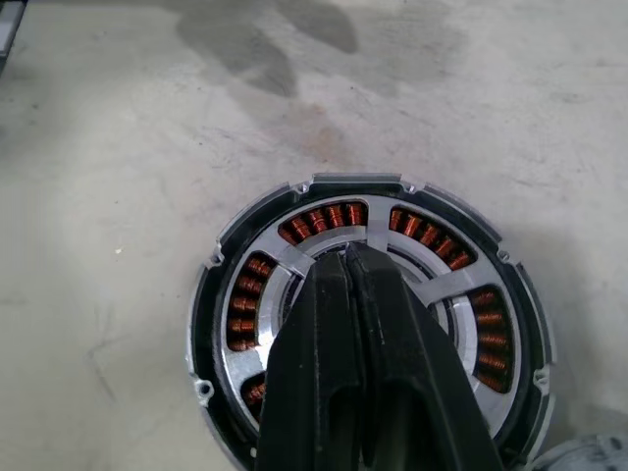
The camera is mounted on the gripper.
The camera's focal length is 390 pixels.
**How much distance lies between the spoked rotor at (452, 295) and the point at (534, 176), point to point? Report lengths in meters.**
0.088 m

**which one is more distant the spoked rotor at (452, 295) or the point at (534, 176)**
I'd go with the point at (534, 176).

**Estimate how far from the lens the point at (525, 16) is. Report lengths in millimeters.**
About 210 mm from the camera.

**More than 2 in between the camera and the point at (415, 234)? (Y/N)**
Y.

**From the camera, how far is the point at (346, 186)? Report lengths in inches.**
Roughly 4.8 in.

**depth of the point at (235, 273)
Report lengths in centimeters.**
Approximately 10.9 cm.

